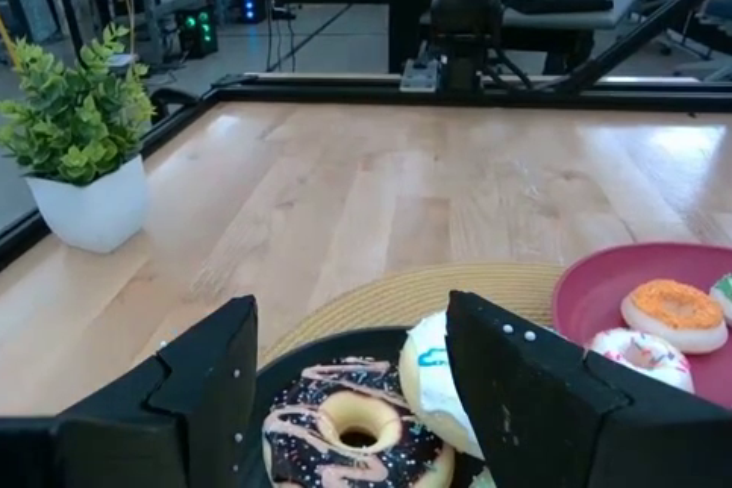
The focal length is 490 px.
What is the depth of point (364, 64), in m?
2.951
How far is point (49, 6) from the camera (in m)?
3.781
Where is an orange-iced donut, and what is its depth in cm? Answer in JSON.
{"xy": [670, 311], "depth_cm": 27.8}
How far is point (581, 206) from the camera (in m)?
0.440
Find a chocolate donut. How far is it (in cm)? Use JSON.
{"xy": [347, 440], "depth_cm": 22.7}
